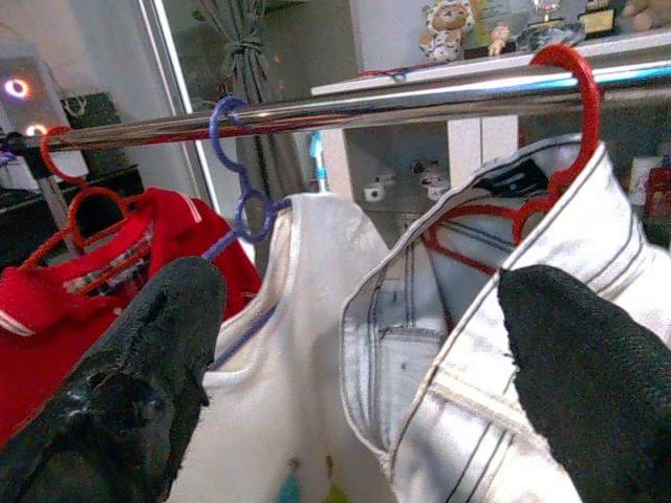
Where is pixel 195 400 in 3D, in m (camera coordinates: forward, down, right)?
(0.079, 0.029, -0.026)

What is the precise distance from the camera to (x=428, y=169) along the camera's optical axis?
39.78 inches

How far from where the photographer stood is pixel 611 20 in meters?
0.80

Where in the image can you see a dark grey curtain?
(245, 94)

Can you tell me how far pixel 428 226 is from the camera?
0.27m

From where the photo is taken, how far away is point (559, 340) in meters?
0.08

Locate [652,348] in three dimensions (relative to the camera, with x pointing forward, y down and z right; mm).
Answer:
(66, 16, 50)

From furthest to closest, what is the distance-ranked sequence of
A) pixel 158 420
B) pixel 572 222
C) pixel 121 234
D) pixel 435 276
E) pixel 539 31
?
1. pixel 539 31
2. pixel 121 234
3. pixel 435 276
4. pixel 572 222
5. pixel 158 420

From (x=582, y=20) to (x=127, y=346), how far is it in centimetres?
102.8

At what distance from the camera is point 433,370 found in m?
0.19

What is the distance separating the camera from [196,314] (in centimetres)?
8.5

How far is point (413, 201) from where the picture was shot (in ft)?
3.14

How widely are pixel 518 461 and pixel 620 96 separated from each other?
157 millimetres

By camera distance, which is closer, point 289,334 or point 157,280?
point 157,280

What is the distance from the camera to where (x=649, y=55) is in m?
0.16

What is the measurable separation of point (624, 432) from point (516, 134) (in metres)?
0.75

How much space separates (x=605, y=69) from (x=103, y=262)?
0.46m

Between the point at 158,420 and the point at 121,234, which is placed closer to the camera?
the point at 158,420
